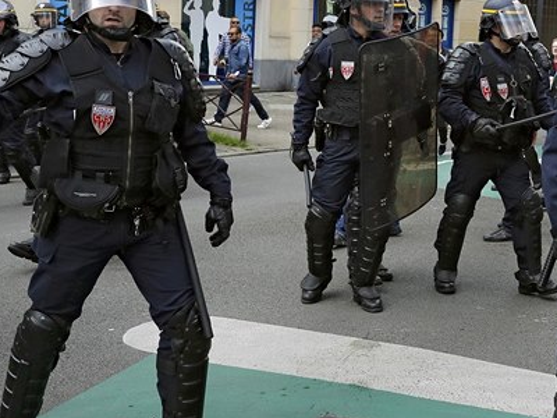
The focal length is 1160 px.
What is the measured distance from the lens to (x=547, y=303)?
7.57m

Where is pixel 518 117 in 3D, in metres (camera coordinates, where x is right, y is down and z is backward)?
(1.54, -0.58, -7.42)

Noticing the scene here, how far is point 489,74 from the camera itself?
291 inches

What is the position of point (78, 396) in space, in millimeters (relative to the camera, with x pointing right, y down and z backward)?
(-924, 867, -5385)

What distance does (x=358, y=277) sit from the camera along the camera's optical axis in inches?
284

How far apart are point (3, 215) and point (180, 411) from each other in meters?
6.30

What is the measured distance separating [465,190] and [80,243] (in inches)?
148

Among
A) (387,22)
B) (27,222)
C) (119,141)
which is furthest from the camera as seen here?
(27,222)

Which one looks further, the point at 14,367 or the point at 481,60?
the point at 481,60

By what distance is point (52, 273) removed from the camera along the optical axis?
434 centimetres

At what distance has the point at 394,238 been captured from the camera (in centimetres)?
968

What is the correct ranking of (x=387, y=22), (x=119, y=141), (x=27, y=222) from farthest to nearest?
(x=27, y=222) > (x=387, y=22) > (x=119, y=141)

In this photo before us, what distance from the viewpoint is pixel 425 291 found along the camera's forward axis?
7771 mm

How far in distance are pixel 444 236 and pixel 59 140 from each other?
3.93 m

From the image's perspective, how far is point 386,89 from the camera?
650cm

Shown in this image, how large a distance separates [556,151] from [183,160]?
4.87 ft

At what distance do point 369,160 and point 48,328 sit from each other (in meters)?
2.65

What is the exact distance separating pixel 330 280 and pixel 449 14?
24370mm

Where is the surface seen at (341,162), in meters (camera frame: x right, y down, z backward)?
(0.39, -0.29, -7.11)

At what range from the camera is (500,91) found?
291 inches

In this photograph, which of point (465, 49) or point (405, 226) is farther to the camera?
point (405, 226)

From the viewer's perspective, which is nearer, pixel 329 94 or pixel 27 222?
pixel 329 94

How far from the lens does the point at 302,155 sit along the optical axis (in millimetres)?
7382
